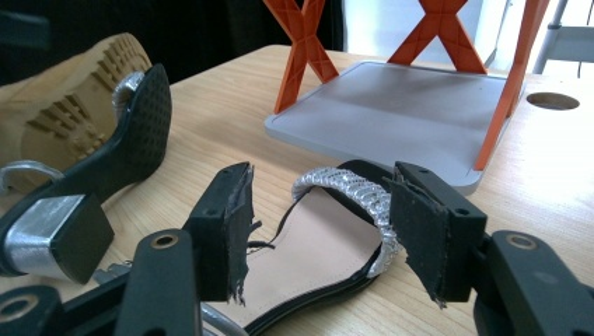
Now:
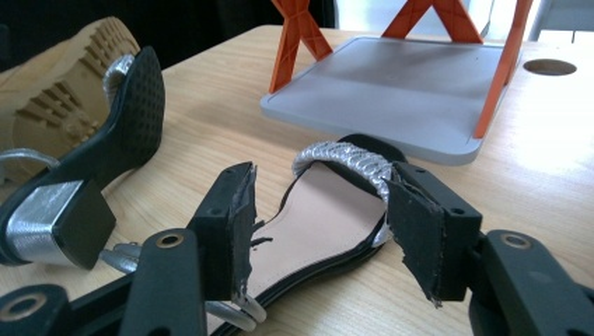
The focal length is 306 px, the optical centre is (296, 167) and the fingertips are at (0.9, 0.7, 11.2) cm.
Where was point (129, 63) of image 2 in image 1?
[139, 80]
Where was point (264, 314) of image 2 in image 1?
out of view
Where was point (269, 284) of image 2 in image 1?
[261, 312]
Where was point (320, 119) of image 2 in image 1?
[322, 142]
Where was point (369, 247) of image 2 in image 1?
[364, 277]
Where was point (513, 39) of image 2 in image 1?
[515, 74]
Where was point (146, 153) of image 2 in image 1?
[149, 168]
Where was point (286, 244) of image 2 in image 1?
[281, 270]
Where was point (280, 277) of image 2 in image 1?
[273, 305]
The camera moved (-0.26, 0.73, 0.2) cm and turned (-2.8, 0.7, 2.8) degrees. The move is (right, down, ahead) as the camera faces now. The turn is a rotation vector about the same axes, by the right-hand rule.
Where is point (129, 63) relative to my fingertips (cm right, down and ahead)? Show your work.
Same point in image 1: (139, 80)
Lens distortion: small
With the camera's turn undone = (139, 80) rotated by (2.8, -0.7, -2.8) degrees = (127, 71)
Disparity in y = 71 - 63 = 8 px, too small to triangulate
Depth ≈ 29.2 cm
Right of the camera ≈ -16.1 cm
Down from the camera ≈ -10.0 cm
Offset = (right, down, depth) - fingertips = (-16.1, -10.0, 29.2) - (0.9, 0.7, 11.2) = (-17.0, -10.7, 18.0) cm
If I closed now, would that point be between the fingertips? no
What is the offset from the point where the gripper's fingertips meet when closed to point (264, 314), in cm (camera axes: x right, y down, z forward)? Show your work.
Same point in image 1: out of view, so can't triangulate
Depth ≈ 11.8 cm
Right of the camera = (x - centre x) * depth / focal length = (264 - 296) * 11.8 / 306 = -1.2 cm
Down from the camera = (y - centre y) * depth / focal length = (314 - 167) * 11.8 / 306 = 5.7 cm
Offset = (right, down, depth) - fingertips = (-1.2, 5.7, 11.8) - (0.9, 0.7, 11.2) = (-2.1, 5.0, 0.6) cm
If I closed now, would that point be between the fingertips? no
